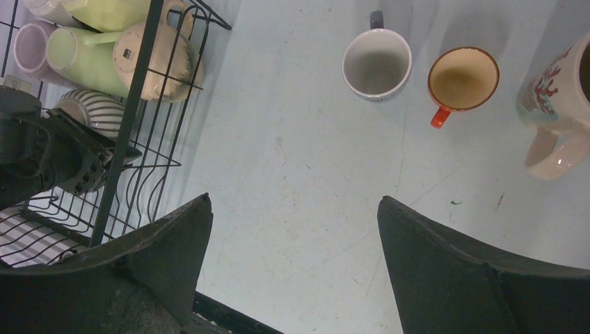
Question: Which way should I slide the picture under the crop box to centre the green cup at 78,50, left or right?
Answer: Right.

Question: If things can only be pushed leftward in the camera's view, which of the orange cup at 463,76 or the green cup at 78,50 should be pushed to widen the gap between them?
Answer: The green cup.

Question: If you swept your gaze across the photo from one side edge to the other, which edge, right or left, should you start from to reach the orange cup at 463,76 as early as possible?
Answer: Right.

